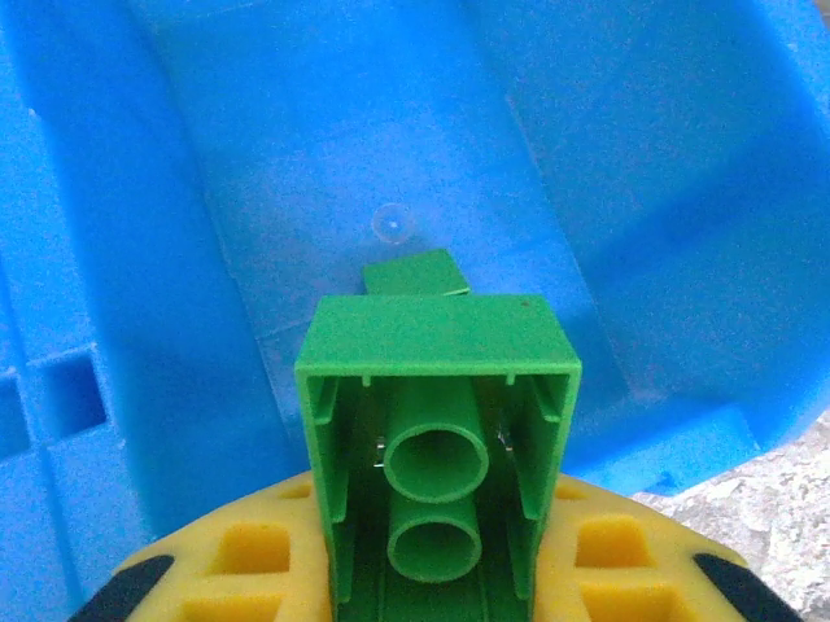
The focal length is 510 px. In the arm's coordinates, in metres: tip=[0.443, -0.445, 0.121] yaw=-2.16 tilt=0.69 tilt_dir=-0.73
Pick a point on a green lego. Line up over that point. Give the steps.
Green lego: pixel (438, 389)
Where the gripper would land: (428, 503)
Gap right in the image ≈ -0.001 m
Gap up in the image ≈ 0.019 m
Image right, in the arm's axes = (cos(yaw), sin(yaw)) = (cos(-2.16), sin(-2.16)) = (-0.556, -0.831)
Image up, in the arm's axes = (-sin(yaw), cos(yaw)) = (0.831, -0.556)
Move = gap right × image right + gap up × image up = -0.001 × (-0.556, -0.831) + 0.019 × (0.831, -0.556) = (0.016, -0.010) m
Target = tip + move = (0.443, -0.445) + (0.016, -0.010) = (0.459, -0.455) m
Length of the move = √(0.016² + (-0.010)²) = 0.019 m
Lined up before the move (within 0.02 m)? 0.019 < 0.02, so yes
